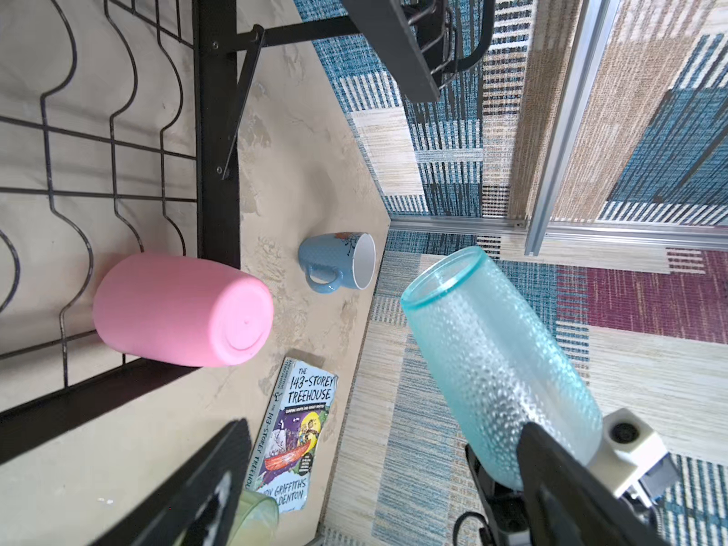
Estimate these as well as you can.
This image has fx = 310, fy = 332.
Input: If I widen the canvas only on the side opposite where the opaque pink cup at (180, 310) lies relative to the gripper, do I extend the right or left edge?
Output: right
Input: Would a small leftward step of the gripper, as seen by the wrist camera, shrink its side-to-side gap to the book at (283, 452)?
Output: yes
